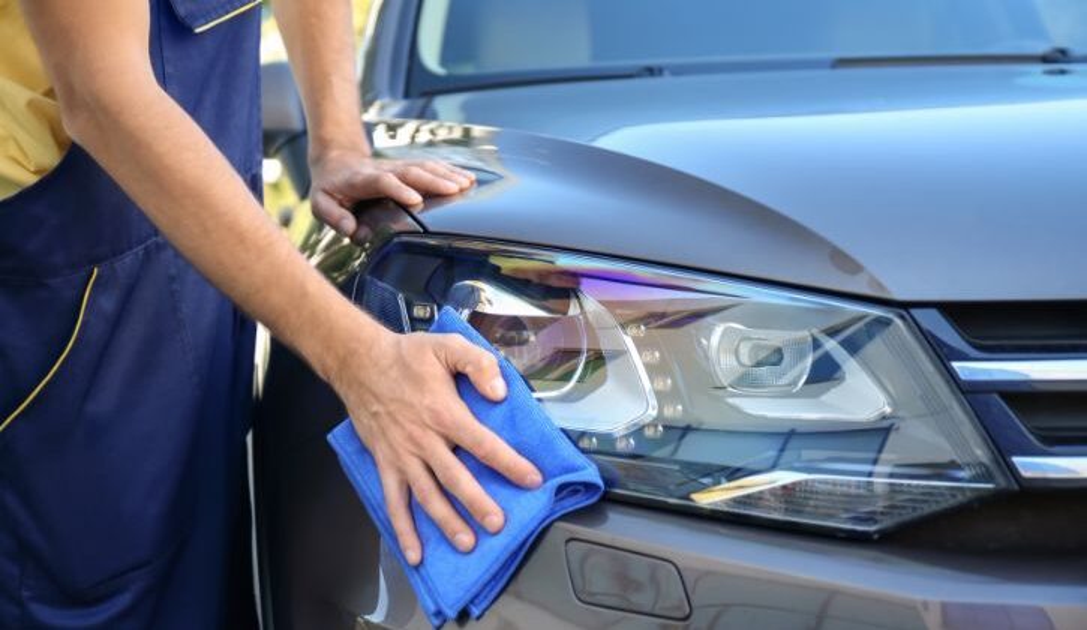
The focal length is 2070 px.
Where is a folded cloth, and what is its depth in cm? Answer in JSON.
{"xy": [518, 504], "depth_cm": 172.2}
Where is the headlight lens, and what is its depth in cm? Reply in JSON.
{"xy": [709, 381], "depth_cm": 174.8}
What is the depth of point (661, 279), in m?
1.767
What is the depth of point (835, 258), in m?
1.740
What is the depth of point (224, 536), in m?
2.117
